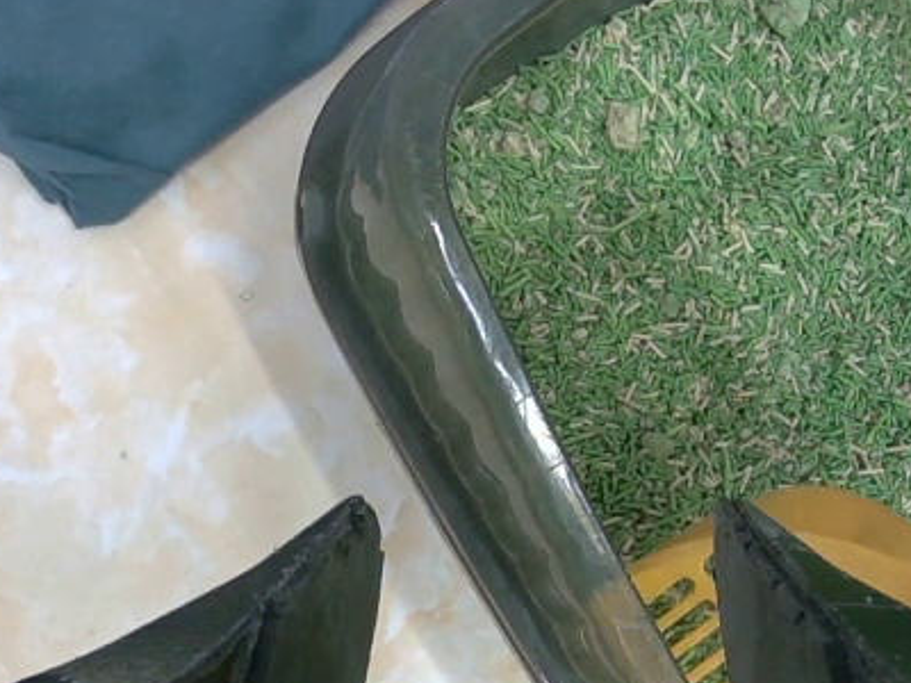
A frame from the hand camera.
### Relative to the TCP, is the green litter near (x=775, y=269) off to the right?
yep

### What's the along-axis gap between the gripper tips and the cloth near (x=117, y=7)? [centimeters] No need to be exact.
18

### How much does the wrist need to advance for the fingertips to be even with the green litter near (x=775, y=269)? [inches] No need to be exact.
5

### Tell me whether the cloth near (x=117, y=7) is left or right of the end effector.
left

